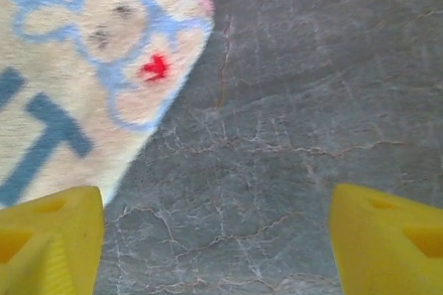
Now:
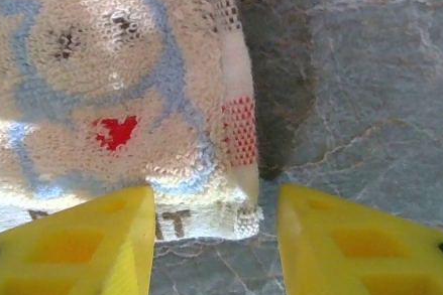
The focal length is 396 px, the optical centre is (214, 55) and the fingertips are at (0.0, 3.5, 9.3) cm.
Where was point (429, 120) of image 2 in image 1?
[312, 214]
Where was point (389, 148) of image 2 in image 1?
[292, 229]
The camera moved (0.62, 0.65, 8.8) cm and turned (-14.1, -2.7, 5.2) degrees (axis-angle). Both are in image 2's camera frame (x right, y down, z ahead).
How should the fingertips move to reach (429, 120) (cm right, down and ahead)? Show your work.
In image 1: (312, 214)
Lens distortion: small
Corrected for the turn = (312, 214) rotated by (14.1, 2.7, -5.2) degrees = (335, 101)
Shift in x = 335 - 429 = -94 px
Pixels from centre = 335 - 214 = 121 px
Depth = (focal length × move right - pixels from centre × move ahead) / shift = (396 × 0.62 - 121 × 8.8) / (-94) = (245.52 - 1064.8) / (-94) = -819.28 / (-94) = 8.7 cm
Right of the camera = (x - centre x) × depth / focal length = (429 - 214) × 8.7 / 396 = 4.7 cm
Down from the camera = (y - centre y) × depth / focal length = (120 - 55) × 8.7 / 396 = 1.4 cm
Offset = (right, down, depth) - fingertips = (4.7, 1.4, 8.7) - (0.0, 3.5, 9.3) = (4.7, -2.1, -0.6) cm
Is that point where the fingertips would close? no
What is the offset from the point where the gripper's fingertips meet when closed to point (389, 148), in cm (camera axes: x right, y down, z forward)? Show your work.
In image 1: (292, 229)
Lens distortion: small
Corrected for the turn = (292, 229) rotated by (14.1, 2.7, -5.2) degrees = (316, 116)
Shift in x = 316 - 389 = -73 px
Pixels from centre = 316 - 214 = 102 px
Depth = (focal length × move right - pixels from centre × move ahead) / shift = (396 × 0.62 - 102 × 8.8) / (-73) = (245.52 - 897.6) / (-73) = -652.08 / (-73) = 8.9 cm
Right of the camera = (x - centre x) × depth / focal length = (389 - 214) × 8.9 / 396 = 3.9 cm
Down from the camera = (y - centre y) × depth / focal length = (148 - 55) × 8.9 / 396 = 2.1 cm
Offset = (right, down, depth) - fingertips = (3.9, 2.1, 8.9) - (0.0, 3.5, 9.3) = (3.9, -1.4, -0.4) cm
Is that point where the fingertips would close? maybe
